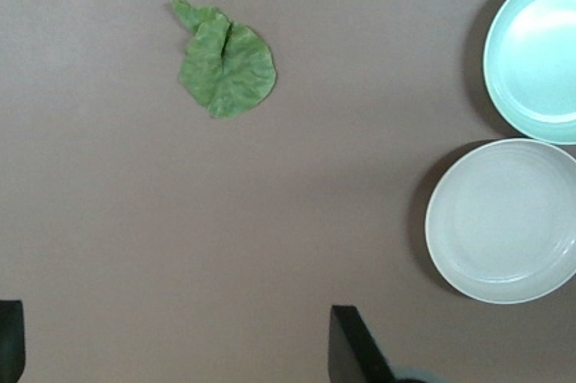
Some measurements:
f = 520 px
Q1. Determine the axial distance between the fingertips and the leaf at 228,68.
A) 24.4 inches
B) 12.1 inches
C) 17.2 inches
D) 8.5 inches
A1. C

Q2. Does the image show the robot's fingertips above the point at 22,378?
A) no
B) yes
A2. B

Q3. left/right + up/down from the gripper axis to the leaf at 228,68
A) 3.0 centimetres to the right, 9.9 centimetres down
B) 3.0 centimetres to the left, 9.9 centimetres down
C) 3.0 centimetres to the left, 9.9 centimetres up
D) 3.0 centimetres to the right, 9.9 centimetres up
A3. D

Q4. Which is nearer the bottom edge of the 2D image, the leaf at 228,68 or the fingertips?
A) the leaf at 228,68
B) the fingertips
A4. B

